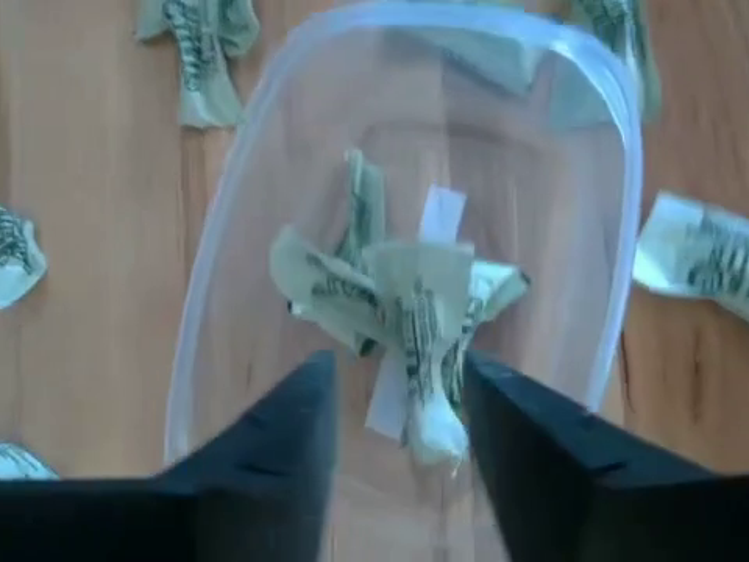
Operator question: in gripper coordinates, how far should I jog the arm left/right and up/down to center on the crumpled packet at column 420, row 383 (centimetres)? right 0.9, down 2.5
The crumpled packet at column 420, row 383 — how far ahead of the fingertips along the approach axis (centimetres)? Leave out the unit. 3.5
